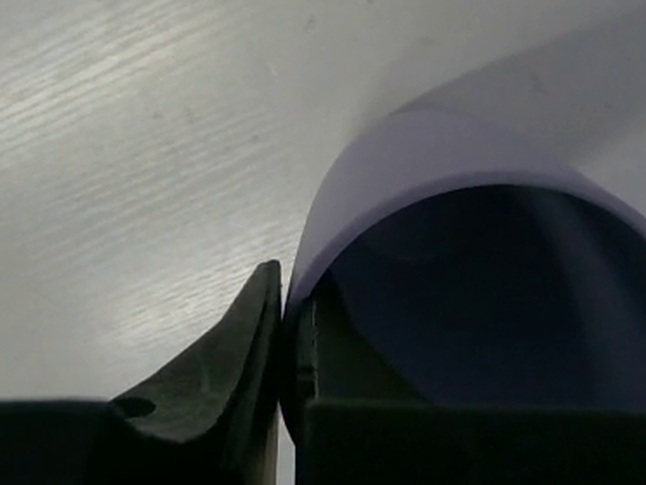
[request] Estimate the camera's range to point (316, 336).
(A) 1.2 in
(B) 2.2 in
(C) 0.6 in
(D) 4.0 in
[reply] (D) 4.0 in
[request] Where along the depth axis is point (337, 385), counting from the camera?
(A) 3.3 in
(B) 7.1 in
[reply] (A) 3.3 in
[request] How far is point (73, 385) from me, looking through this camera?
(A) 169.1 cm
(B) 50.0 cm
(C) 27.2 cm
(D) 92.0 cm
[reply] (C) 27.2 cm
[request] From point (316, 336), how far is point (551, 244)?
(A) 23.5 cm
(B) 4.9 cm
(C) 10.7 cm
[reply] (C) 10.7 cm
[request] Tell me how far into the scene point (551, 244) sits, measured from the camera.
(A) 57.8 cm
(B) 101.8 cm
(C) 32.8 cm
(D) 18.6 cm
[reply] (D) 18.6 cm
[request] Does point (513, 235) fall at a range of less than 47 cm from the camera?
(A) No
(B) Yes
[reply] (B) Yes
